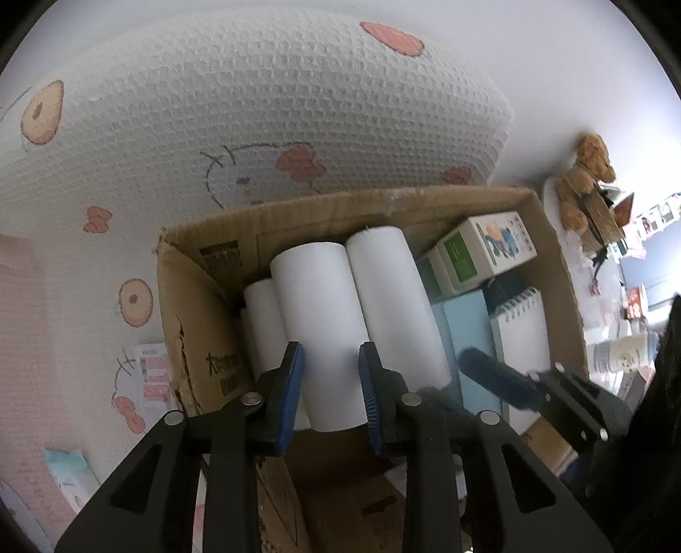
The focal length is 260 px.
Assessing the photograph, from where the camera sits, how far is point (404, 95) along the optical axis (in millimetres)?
150

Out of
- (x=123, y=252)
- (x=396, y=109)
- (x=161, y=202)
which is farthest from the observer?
(x=123, y=252)

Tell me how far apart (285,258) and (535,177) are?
28.55 inches

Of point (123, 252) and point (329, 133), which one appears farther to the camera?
point (123, 252)

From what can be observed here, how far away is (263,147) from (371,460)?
334 millimetres

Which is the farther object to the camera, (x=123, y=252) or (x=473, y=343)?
(x=123, y=252)

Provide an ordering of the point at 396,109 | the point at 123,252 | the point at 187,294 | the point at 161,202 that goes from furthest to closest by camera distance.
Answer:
1. the point at 123,252
2. the point at 161,202
3. the point at 396,109
4. the point at 187,294

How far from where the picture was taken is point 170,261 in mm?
103

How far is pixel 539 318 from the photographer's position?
7.90 inches

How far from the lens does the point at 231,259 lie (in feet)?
0.464

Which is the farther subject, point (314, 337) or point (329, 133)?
point (329, 133)

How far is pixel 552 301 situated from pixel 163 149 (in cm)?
37.3

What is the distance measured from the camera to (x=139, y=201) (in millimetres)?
188

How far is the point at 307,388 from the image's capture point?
136 millimetres

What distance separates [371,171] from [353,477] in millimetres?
311

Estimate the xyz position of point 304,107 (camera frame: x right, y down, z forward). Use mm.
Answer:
(-23, -120, 149)

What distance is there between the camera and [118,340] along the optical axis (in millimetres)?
240

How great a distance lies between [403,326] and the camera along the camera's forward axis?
14.6 centimetres

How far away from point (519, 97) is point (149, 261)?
607 mm

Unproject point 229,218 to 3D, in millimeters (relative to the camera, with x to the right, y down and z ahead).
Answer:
(-51, -30, 113)

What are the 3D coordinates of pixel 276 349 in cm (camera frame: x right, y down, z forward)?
(-3.9, 4.3, 16.0)

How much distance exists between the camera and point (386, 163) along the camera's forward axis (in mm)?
214

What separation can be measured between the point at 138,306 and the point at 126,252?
0.234 feet
